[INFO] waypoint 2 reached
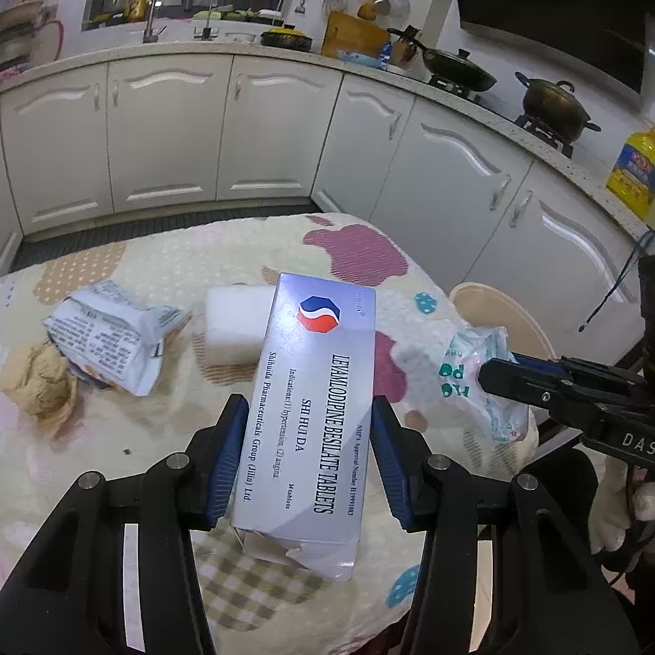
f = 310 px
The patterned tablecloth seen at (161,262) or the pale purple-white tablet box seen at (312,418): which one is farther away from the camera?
The patterned tablecloth.
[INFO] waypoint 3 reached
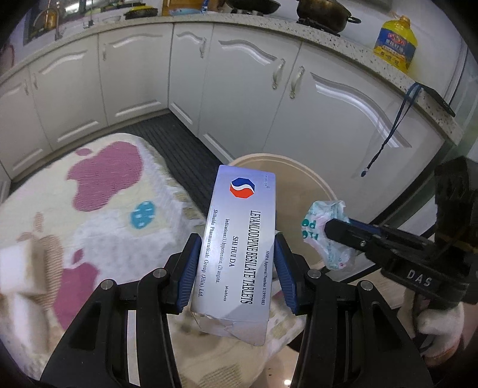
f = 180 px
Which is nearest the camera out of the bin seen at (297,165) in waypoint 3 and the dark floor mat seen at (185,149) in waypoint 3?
The bin.
